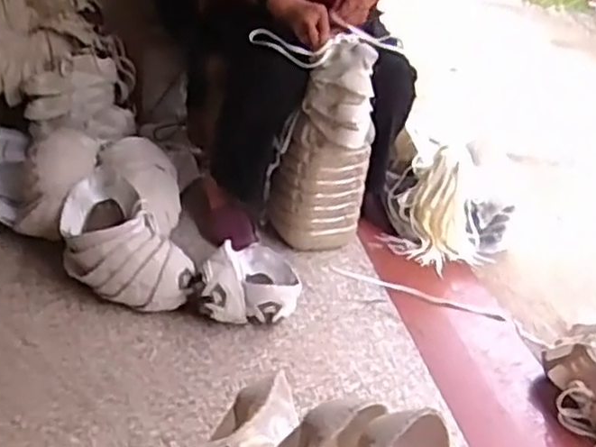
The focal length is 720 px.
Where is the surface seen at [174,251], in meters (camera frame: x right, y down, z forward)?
(-0.227, 0.052, 1.324)

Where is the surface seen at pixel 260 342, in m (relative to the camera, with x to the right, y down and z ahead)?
(-0.068, 0.214, 1.293)

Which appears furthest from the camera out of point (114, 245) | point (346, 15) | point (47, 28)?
point (47, 28)

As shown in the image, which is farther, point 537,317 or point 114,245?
point 537,317

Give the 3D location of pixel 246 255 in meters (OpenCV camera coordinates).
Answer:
(-0.106, 0.066, 1.481)

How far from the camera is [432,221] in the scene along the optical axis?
160.2 centimetres

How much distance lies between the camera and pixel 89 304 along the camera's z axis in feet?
4.358

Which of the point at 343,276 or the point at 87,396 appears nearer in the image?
the point at 87,396

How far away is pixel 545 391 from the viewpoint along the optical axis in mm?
1282

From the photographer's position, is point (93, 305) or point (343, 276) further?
point (343, 276)

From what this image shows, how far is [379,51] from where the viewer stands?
4.558 ft

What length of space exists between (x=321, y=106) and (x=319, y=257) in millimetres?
350

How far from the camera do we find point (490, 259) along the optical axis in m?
1.669

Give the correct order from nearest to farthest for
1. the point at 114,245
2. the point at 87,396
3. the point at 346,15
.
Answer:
the point at 87,396 → the point at 114,245 → the point at 346,15

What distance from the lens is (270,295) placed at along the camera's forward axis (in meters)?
1.292

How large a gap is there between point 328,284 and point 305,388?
0.315 metres

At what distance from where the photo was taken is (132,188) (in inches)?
55.16

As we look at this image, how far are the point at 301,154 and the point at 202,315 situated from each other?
38.4cm

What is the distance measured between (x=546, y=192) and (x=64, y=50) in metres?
1.347

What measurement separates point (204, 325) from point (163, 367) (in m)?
0.129

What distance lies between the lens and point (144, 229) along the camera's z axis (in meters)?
1.344

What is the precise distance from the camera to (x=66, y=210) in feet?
4.605

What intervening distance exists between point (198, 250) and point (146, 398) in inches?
18.04
